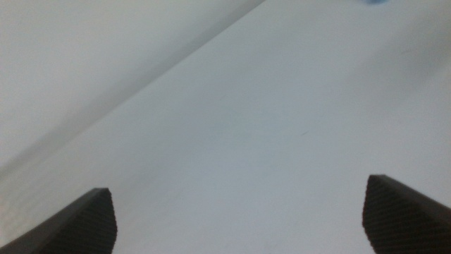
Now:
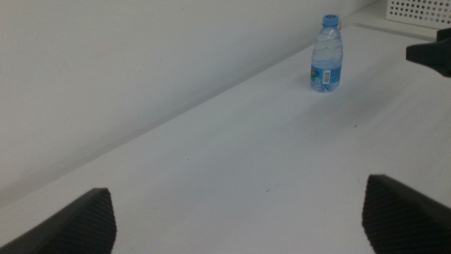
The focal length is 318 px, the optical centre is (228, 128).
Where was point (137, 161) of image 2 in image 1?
[171, 101]
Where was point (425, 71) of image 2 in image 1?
out of view
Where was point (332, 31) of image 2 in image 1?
out of view
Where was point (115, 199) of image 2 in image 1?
[156, 142]
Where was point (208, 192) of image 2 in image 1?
[245, 135]
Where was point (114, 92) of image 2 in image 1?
[138, 27]
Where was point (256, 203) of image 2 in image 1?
[293, 146]
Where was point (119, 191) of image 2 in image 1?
[159, 134]
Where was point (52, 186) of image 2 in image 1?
[95, 129]
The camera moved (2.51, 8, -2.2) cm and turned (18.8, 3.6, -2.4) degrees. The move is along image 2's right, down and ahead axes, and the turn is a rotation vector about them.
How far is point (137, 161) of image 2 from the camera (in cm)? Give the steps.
Same point in image 1: (171, 101)
Lens distortion: small
With the camera's turn undone = (171, 101) rotated by (-18.8, -3.6, 2.4) degrees = (147, 204)
Disparity in y = 204 - 161 = 43 px
Pixels from centre = 204 - 128 = 76 px
Depth = (focal length × move down - pixels from centre × move ahead) / disparity = (318 × 8 - 76 × (-2.2)) / 43 = (2544 - (-167.2)) / 43 = 2711.2 / 43 = 63.1 cm
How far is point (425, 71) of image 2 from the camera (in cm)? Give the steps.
Same point in image 1: out of view, so can't triangulate
Estimated depth ≈ 74.0 cm
